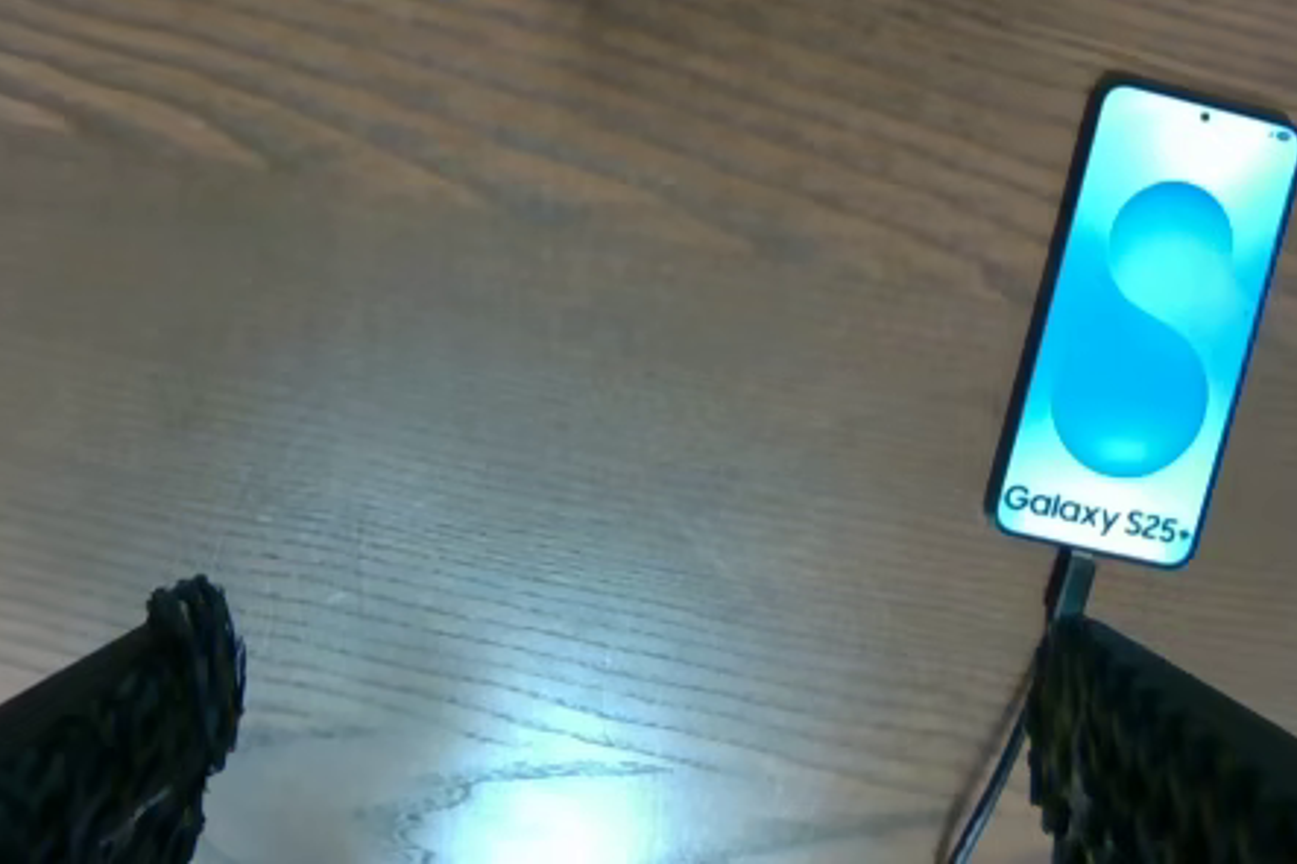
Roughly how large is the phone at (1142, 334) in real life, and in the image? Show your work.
Physical size ≈ 15.8 cm
Opposite edges: (1085, 550), (1205, 97)
Apparent size = √((1205 − 1085)² + (550 − 97)²) = 469 px
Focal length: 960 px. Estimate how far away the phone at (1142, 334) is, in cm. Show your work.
Distance = focal length × physical size / apparent size = 960 × 15.8 / 469 = 32.3 cm
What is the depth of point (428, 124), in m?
0.306
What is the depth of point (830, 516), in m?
0.328
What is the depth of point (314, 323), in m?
0.310
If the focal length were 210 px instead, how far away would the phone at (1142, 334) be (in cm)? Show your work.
Distance = focal length × physical size / apparent size = 210 × 15.8 / 469 = 7.1 cm
